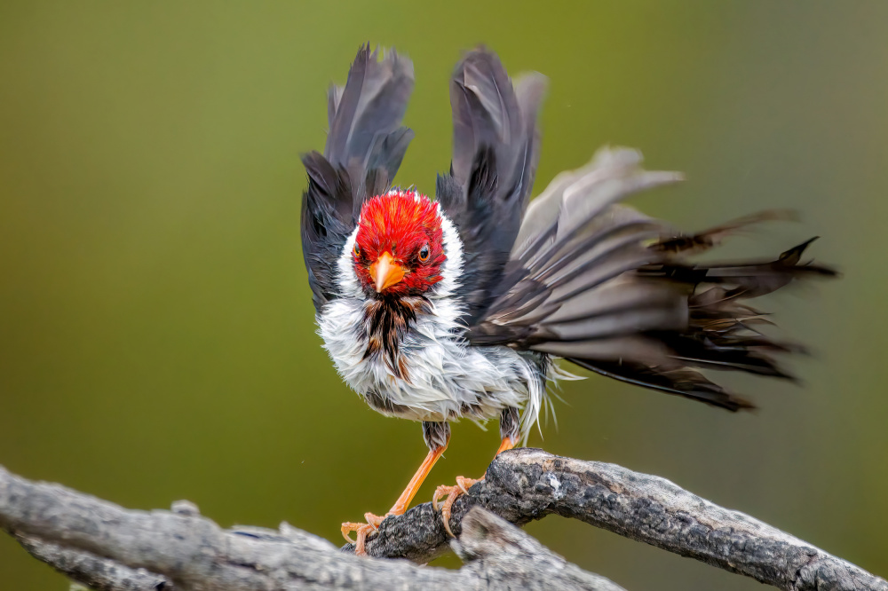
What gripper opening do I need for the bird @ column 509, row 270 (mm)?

Side to side, the width of the bird @ column 509, row 270 is about 113 mm.

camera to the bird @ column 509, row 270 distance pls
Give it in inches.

The distance between the lens and the bird @ column 509, row 270 is 10.5 in.

